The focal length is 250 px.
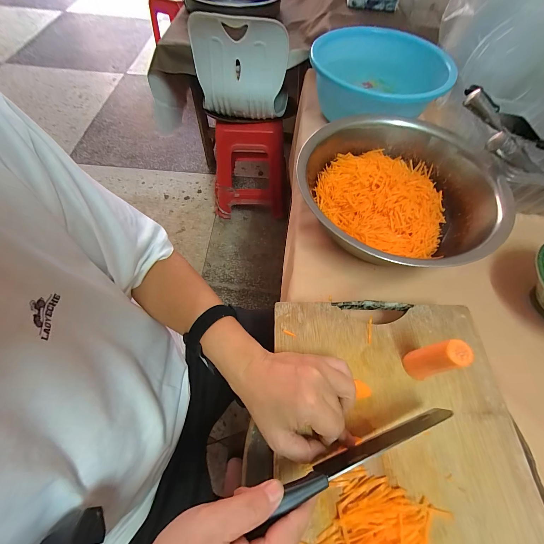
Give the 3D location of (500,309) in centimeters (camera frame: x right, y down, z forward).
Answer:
(41.5, 6.9, 45.6)

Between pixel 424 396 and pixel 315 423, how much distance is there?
0.17 metres

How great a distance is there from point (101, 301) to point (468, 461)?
464 mm

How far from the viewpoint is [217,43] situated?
2.739 feet

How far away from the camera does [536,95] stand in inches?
24.74

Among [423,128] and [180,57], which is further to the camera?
[180,57]

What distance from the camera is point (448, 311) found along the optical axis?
0.38 m

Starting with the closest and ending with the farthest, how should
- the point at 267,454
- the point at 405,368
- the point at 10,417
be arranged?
the point at 10,417
the point at 267,454
the point at 405,368

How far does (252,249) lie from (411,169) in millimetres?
885

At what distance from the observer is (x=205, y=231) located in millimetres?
1361

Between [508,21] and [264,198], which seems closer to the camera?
[508,21]

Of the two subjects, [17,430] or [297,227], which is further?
[297,227]

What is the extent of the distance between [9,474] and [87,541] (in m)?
0.11

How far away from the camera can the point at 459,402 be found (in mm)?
325

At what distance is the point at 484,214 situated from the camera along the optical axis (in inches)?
17.31

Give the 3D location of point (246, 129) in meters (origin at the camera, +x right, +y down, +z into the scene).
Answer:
(-0.107, -0.596, 1.048)

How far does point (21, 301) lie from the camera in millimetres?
210

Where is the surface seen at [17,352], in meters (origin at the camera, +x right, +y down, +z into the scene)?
(-0.211, 0.066, 0.207)

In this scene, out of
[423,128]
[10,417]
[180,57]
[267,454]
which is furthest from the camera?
[180,57]

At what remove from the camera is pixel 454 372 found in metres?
0.34

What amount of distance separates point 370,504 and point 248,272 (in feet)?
3.45

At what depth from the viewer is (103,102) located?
1.83m

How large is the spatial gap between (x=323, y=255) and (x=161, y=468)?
43.9cm
